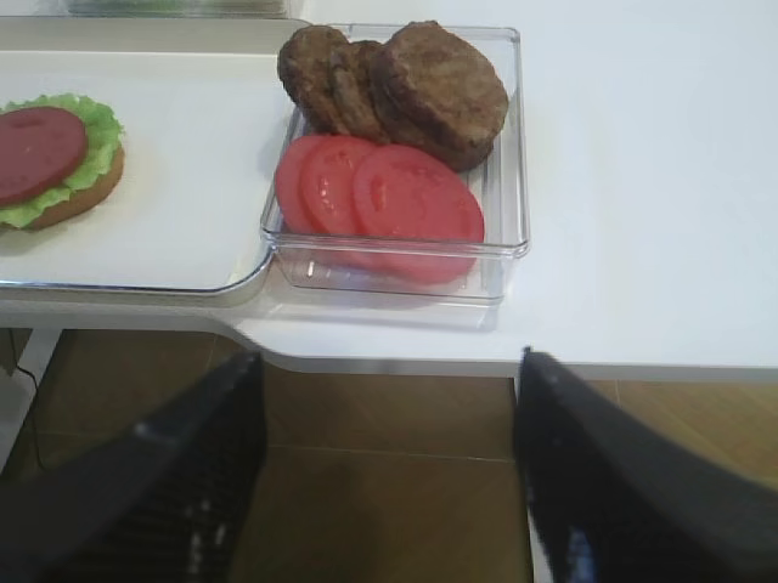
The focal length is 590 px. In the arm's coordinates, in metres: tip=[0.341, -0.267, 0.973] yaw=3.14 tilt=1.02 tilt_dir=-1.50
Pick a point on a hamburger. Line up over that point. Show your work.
Hamburger: pixel (48, 164)
Where the gripper would land: (428, 556)
Error right in the image ≈ -0.210 m
Error up in the image ≈ 0.203 m
Image right, in the arm's axes = (cos(yaw), sin(yaw)) = (cos(3.14), sin(3.14)) = (-1.000, 0.002)
Image up, in the arm's axes = (-sin(yaw), cos(yaw)) = (-0.002, -1.000)
Move = error right × image right + error up × image up = -0.210 × (-1.000, 0.002) + 0.203 × (-0.002, -1.000) = (0.210, -0.203) m
Goal = tip + move = (0.341, -0.267) + (0.210, -0.203) = (0.551, -0.470) m
Distance to move = √(0.210² + (-0.203)²) = 0.292 m
Already lined up (within 0.02 m)? 0.292 ≥ 0.02, so no
